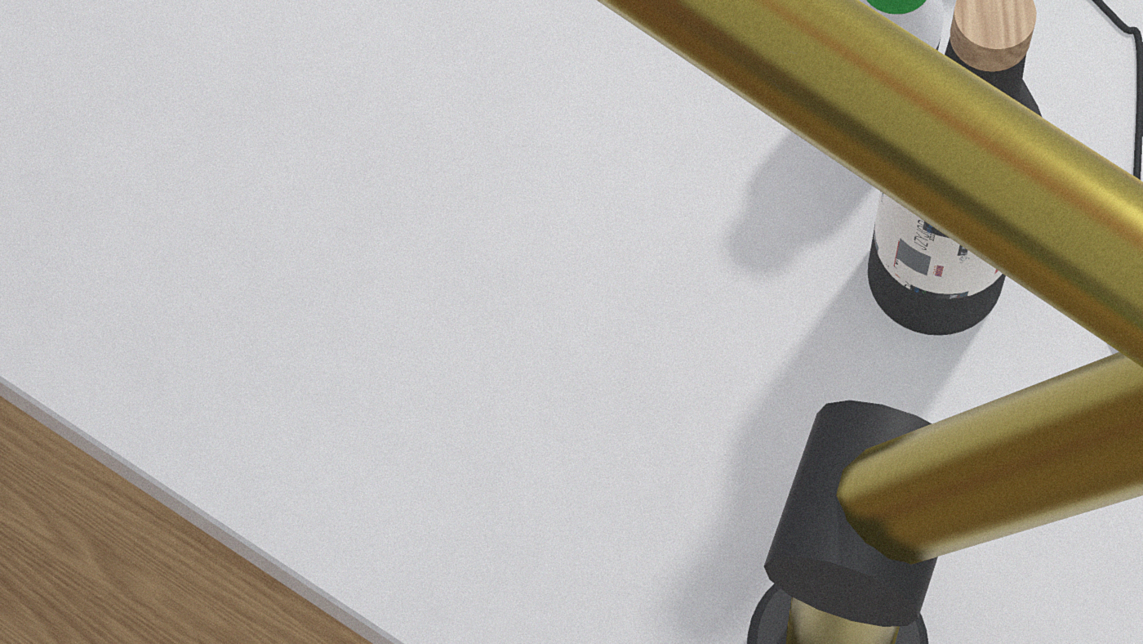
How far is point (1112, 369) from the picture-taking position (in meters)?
0.810

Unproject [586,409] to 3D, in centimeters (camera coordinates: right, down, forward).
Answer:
(0.7, 3.8, 120.5)

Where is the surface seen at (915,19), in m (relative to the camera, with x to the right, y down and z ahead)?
(0.144, -0.127, 1.160)

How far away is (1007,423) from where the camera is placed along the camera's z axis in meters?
0.857

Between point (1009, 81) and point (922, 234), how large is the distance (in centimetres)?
10.9

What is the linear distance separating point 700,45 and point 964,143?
0.091 metres

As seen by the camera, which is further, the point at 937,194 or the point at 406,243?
the point at 406,243

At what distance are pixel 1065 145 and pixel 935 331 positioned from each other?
42.9 cm

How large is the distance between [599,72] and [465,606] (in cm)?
26.1

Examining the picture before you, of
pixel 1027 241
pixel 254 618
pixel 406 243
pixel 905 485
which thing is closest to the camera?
pixel 1027 241

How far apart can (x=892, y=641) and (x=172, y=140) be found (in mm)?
411

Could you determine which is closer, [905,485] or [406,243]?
[905,485]

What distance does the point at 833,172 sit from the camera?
4.090 feet

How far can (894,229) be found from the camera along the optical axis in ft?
3.761

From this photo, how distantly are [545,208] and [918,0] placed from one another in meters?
0.200

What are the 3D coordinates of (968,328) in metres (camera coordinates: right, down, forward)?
(0.174, 0.003, 1.214)

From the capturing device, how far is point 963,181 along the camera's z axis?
2.577 ft

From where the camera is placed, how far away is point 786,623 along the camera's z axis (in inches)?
44.41

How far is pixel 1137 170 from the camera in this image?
4.067 feet

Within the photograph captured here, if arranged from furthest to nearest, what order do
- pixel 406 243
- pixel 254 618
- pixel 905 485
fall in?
pixel 254 618
pixel 406 243
pixel 905 485

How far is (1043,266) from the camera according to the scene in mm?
777

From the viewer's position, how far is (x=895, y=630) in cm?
106.9
